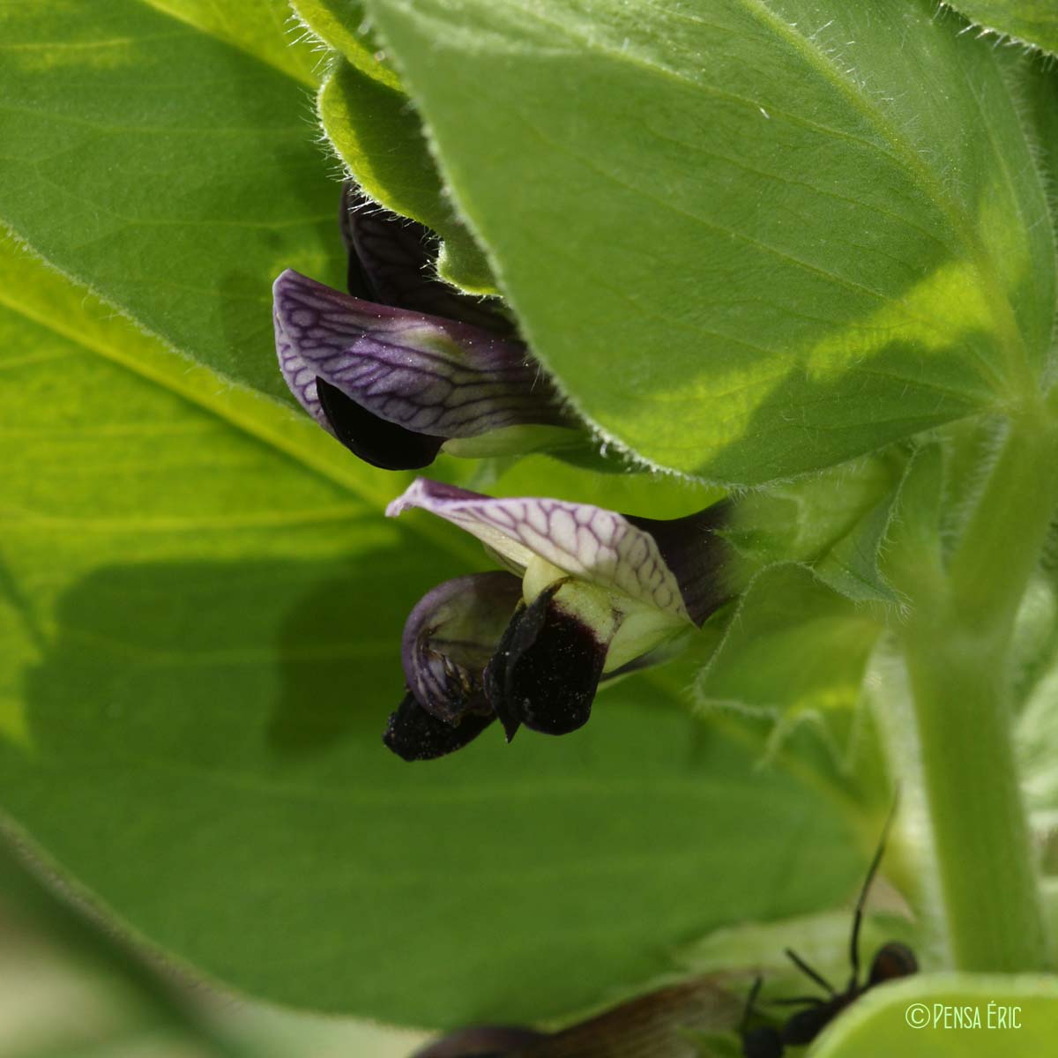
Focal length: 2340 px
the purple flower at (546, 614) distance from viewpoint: 135 mm
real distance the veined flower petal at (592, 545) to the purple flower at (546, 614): 5 mm
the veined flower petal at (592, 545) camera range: 133 mm
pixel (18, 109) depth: 147 mm
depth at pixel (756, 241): 127 mm
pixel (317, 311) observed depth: 134 mm
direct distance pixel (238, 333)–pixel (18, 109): 20 mm
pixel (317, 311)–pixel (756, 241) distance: 26 mm
